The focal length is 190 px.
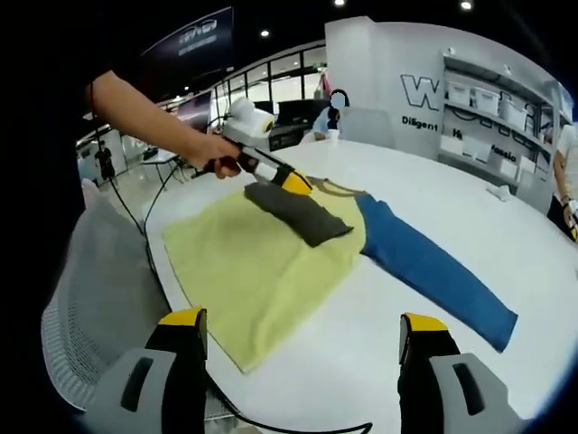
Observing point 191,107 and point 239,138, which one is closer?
point 239,138

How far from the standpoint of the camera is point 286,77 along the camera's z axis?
3322 mm

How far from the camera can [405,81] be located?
5.616ft

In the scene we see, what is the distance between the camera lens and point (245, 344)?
0.566 feet

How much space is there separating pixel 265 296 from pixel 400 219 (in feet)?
0.986

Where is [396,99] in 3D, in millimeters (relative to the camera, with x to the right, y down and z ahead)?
(1326, -1719, 1926)

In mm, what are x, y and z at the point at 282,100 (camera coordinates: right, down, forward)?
(-390, -2854, 3696)

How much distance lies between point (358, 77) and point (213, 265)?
2.952m

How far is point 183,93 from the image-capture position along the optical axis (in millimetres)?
4172

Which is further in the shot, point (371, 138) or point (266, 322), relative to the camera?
point (371, 138)

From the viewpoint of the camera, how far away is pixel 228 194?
48.8 cm

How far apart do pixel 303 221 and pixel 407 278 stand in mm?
207

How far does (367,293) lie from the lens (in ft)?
0.739

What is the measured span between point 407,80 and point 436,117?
630 millimetres

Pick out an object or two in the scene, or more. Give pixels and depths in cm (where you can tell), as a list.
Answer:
- black sleeve (298, 212): 38.3 cm
- grey mesh chair (99, 299)
- black cable (144, 226)
- blue sleeve (433, 267): 24.5 cm

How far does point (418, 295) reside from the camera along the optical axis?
210mm

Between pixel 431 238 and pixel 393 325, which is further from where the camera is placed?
pixel 431 238

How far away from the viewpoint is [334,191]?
0.472m
